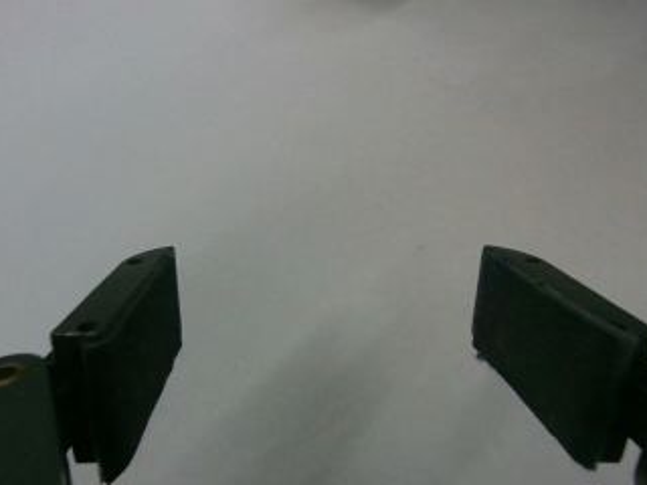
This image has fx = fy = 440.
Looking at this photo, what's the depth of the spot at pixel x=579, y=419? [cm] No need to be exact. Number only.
7
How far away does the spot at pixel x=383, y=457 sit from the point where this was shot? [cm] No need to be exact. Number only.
12
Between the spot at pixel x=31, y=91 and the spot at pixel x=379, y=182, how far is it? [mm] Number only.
200
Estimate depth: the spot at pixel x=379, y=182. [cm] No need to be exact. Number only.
18
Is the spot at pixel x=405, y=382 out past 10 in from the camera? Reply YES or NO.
NO.
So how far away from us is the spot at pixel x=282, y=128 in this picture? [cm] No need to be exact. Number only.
20
